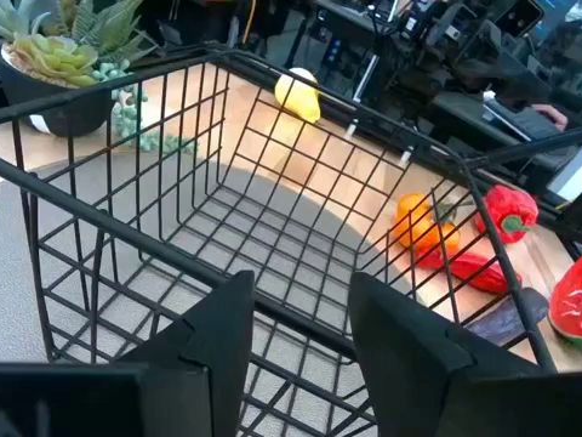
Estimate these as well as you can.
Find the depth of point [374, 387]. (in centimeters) Approximately 9.3 cm.
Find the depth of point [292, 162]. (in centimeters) Approximately 53.9 cm.
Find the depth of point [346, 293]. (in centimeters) Approximately 34.5 cm.
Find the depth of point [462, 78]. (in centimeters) Approximately 52.9 cm.
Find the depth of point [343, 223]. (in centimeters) Approximately 41.7 cm.
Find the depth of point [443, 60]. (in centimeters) Approximately 53.3 cm.
